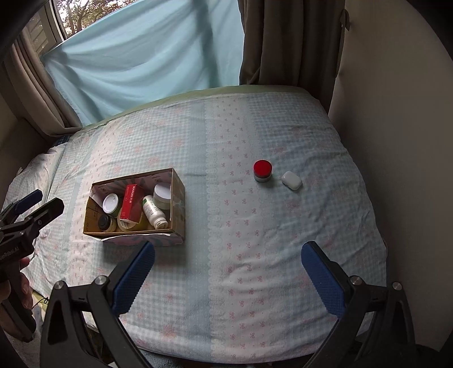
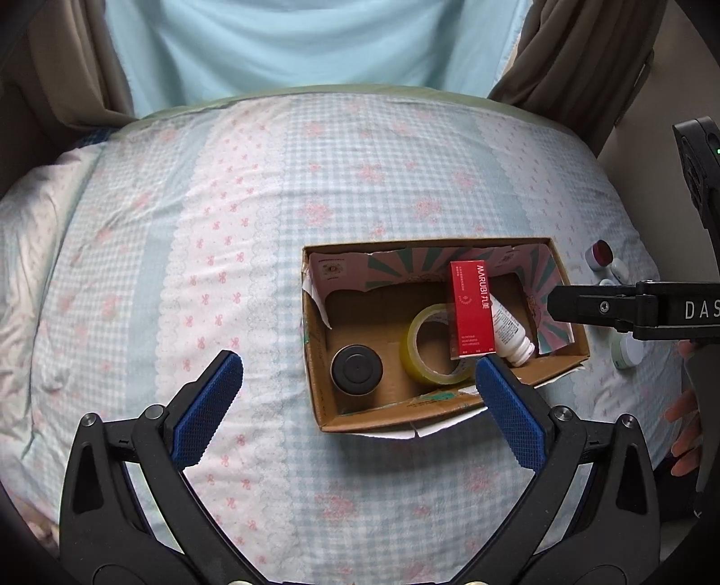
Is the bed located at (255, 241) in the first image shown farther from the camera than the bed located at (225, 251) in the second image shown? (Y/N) Y.
